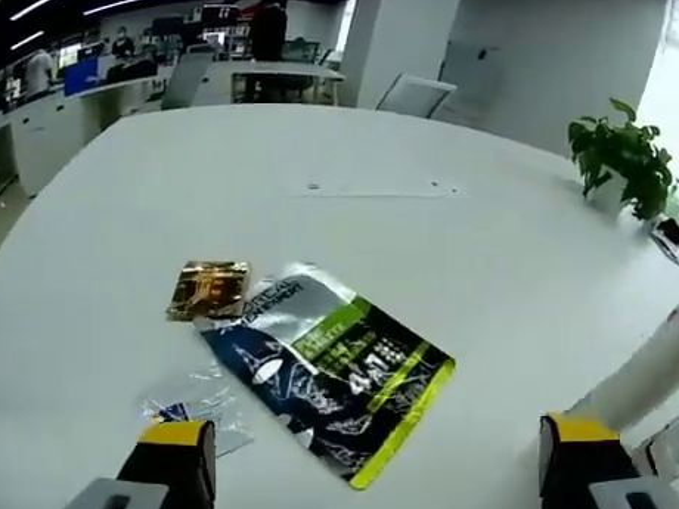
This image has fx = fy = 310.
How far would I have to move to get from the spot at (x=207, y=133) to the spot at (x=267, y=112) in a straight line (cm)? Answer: 22.6 centimeters.
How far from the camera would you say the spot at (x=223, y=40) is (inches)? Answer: 144.0 inches.
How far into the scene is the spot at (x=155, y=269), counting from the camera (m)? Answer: 0.253 meters.
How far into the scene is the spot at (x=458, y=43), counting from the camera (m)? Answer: 2.802 meters.
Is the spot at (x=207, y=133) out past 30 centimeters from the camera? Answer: Yes.
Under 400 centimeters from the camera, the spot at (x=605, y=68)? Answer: Yes.
